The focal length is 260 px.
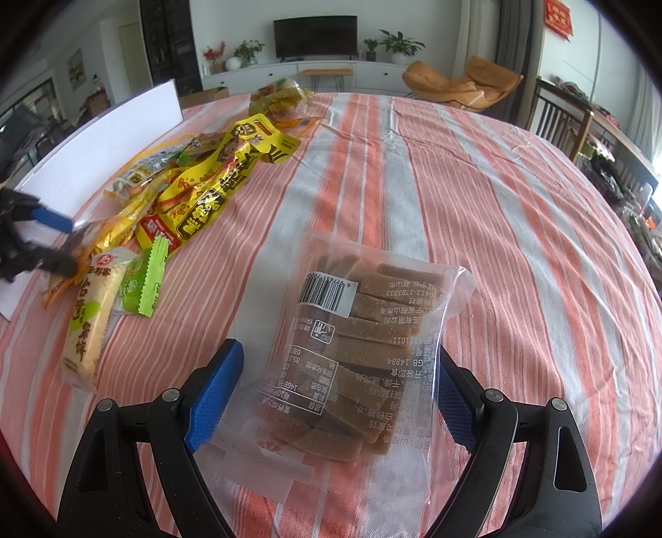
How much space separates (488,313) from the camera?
123 mm

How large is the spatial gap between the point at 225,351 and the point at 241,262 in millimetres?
67

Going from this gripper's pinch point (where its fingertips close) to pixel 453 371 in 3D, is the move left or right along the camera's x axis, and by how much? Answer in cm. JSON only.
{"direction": "right", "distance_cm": 4.7}

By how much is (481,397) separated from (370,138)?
0.915 feet

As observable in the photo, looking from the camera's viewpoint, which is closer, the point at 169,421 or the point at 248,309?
the point at 169,421

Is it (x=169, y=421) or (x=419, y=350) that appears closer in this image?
(x=169, y=421)

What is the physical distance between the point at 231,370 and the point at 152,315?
0.250ft

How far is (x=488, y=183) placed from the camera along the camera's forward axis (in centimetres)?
20.8

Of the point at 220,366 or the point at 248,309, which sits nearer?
the point at 220,366

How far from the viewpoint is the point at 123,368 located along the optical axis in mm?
107

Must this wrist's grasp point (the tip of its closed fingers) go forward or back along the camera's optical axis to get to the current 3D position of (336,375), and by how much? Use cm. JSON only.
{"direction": "back", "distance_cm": 3.7}

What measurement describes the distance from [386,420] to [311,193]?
16.6 cm

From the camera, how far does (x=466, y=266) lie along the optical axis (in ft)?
0.48

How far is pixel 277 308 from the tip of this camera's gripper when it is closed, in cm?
3.3

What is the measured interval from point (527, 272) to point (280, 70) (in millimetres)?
2873

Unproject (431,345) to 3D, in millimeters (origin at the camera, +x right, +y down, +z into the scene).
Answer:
(42, 29, 94)

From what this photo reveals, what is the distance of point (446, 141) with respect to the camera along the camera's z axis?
0.881 ft

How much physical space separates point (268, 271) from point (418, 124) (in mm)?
308

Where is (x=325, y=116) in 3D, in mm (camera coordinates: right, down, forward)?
(-3, -227, 318)

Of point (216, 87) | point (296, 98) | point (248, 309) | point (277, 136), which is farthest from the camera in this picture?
point (216, 87)

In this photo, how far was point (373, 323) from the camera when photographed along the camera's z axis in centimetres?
10.1

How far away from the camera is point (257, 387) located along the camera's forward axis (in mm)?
106

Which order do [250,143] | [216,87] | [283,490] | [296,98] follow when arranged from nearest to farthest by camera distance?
[283,490]
[250,143]
[296,98]
[216,87]

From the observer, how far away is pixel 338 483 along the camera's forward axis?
79 mm

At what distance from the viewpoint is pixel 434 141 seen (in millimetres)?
266

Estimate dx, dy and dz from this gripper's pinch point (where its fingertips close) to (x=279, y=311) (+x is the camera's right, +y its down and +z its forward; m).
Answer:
(-0.027, -0.017, 0.002)

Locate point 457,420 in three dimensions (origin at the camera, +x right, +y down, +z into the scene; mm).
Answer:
(46, 52, 71)
